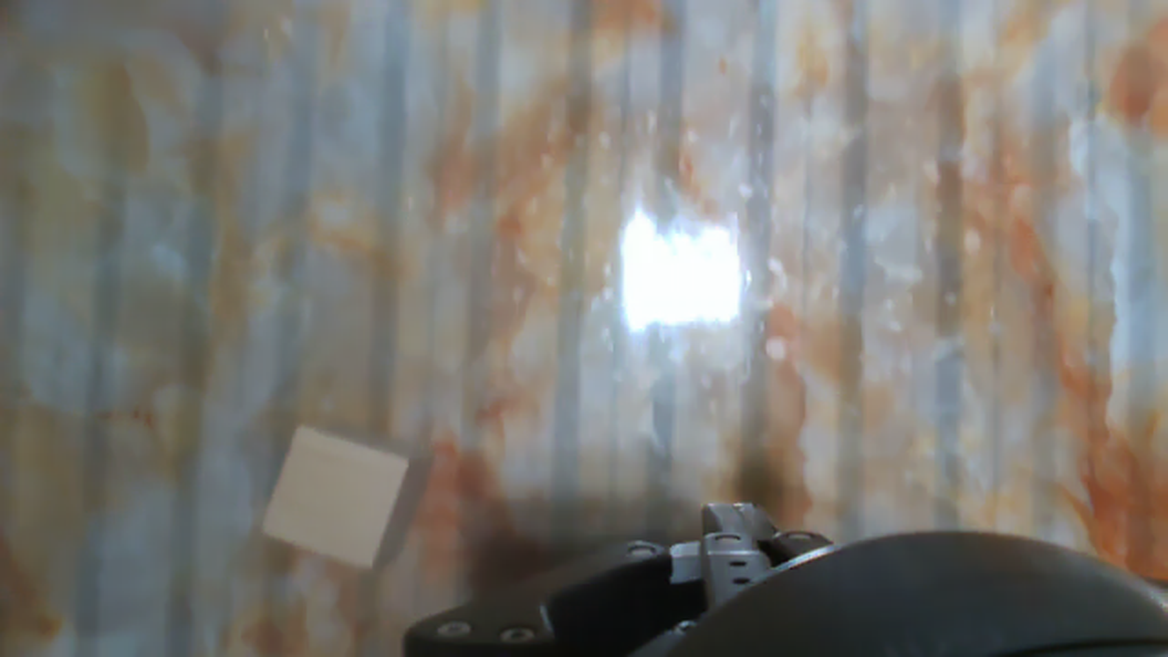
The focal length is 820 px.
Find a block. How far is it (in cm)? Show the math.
Location: (351, 484)
Opposite edges: (280, 475), (410, 518)
Size in pixels = sqrt((410 - 280)**2 + (518 - 475)**2) = 137 px
Physical size ~ 6.0 cm
Distance = focal length * physical size / size in pixels = 820 * 6.0 / 137 = 35.9 cm
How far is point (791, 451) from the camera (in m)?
0.395
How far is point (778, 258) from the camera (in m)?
0.400
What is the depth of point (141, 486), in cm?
39.9
